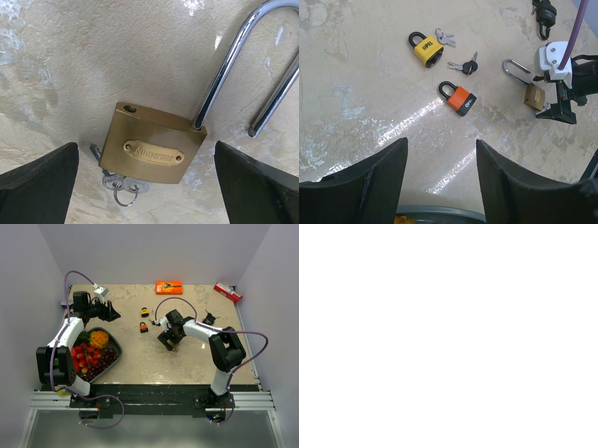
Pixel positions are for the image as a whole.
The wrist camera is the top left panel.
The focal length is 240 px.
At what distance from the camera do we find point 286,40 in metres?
0.126

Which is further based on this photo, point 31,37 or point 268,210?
point 31,37

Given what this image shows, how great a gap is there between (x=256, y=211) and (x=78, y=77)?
0.110 metres

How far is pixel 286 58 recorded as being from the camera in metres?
0.131

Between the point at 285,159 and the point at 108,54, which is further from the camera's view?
the point at 285,159

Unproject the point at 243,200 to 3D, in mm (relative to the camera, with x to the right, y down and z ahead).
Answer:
(43, 40, 104)

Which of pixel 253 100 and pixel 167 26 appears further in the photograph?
pixel 253 100

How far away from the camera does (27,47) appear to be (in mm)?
124

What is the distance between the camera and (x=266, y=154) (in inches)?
6.52

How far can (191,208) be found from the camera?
0.631ft

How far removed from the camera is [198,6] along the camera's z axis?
0.382ft

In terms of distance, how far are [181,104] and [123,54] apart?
45 mm

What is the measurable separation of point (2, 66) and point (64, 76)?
3.4 centimetres

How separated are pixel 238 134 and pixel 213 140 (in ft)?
0.054

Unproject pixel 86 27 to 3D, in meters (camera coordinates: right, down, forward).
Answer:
(-0.032, -0.043, 0.120)

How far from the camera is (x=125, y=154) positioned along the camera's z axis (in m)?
0.141

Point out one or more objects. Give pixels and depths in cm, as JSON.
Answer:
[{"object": "bench", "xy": [72, 43], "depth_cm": 12.3}, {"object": "brass padlock", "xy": [152, 150], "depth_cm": 14.0}]

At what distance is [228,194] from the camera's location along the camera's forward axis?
0.124 metres
